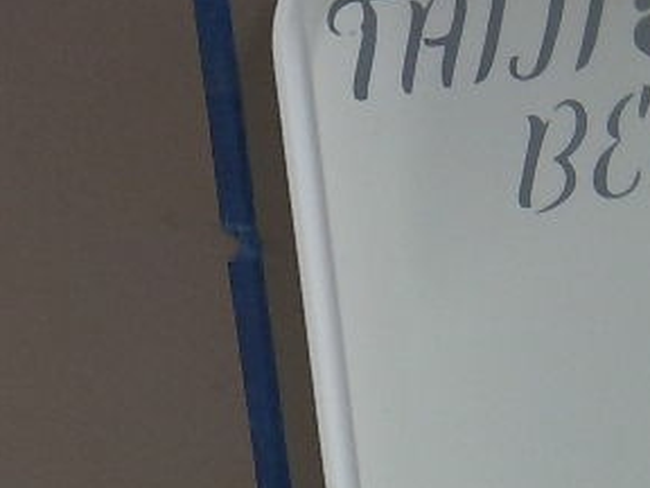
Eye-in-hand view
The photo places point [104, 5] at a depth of 0.300 m.
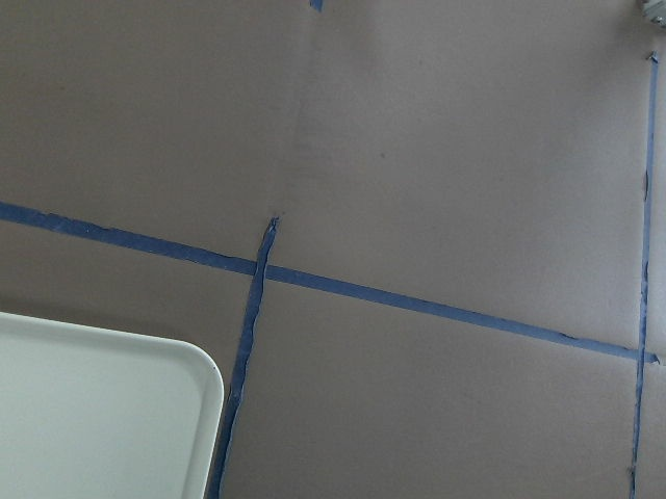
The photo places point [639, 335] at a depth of 0.488 m.
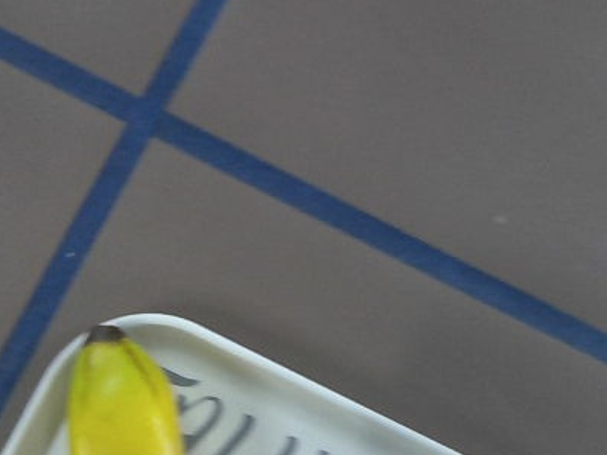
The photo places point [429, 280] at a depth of 0.256 m.
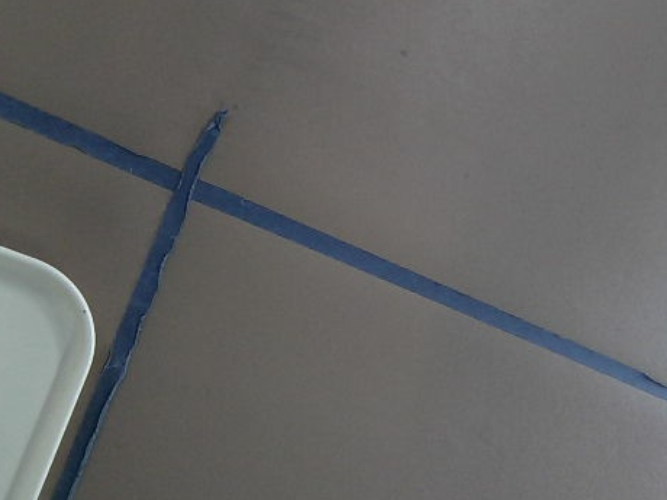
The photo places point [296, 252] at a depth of 0.321 m.
